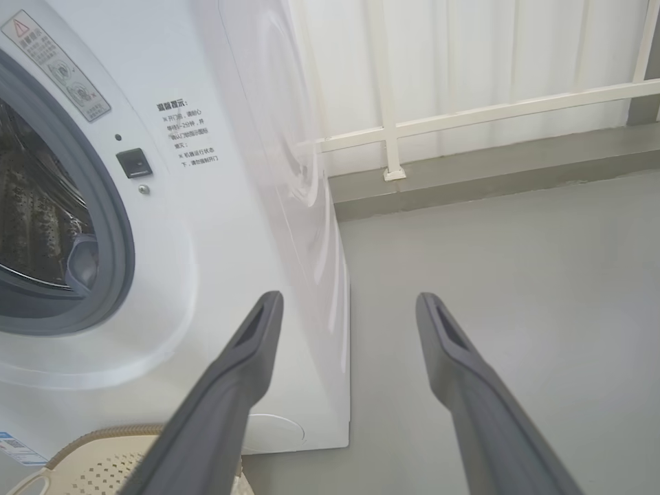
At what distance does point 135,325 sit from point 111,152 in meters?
0.202

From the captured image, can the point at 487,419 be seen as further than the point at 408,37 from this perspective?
No

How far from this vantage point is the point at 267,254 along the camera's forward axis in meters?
0.306

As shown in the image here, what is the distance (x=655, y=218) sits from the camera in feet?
2.709

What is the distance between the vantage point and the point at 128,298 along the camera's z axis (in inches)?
14.43

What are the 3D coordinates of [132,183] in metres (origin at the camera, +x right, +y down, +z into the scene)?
(-0.171, -0.054, 0.298)

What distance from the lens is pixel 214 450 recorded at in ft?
0.192

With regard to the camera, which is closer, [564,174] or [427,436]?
[427,436]

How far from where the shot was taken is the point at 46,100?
0.870 feet

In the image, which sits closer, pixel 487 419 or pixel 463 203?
pixel 487 419

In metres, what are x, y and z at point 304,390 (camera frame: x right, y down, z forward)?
(-0.033, 0.178, 0.407)

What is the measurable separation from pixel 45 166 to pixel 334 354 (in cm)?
69.4

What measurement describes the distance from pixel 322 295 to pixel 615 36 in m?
1.229

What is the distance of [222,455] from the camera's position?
0.195ft

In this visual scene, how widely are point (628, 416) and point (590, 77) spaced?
1.065 m

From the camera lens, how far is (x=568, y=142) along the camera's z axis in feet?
3.806

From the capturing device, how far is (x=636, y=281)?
0.662m
